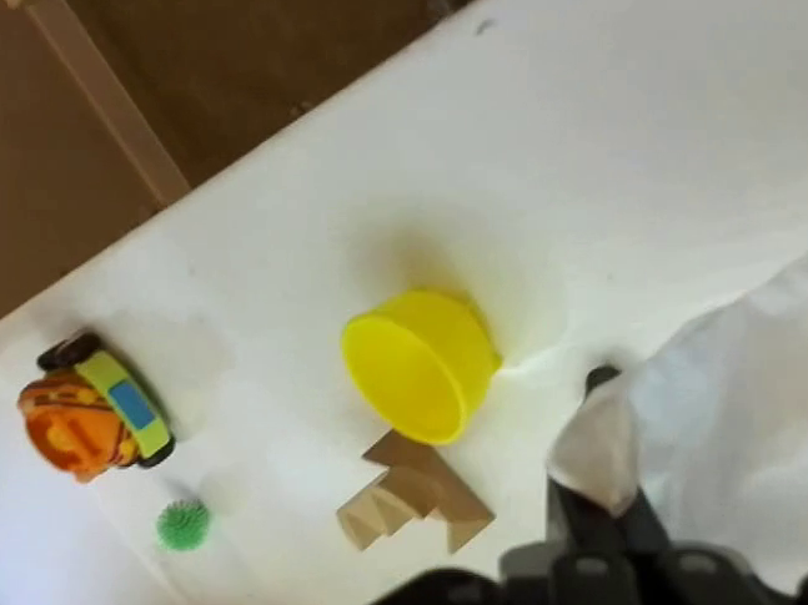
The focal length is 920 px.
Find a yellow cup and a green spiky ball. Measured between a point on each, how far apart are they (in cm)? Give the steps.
Yellow cup: at (418, 351), depth ≈ 34.6 cm
Green spiky ball: at (185, 519), depth ≈ 68.2 cm
Offset across the image ≈ 20.8 cm
Depth offset = 68.2 − 34.6 = 33.6 cm
Straight-line distance = √(offset across the image² + depth offset²) = √(20.8² + 33.6²) = 39.5 cm
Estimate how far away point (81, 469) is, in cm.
61.5
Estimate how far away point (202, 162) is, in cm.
203.9
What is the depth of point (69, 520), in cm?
86.5
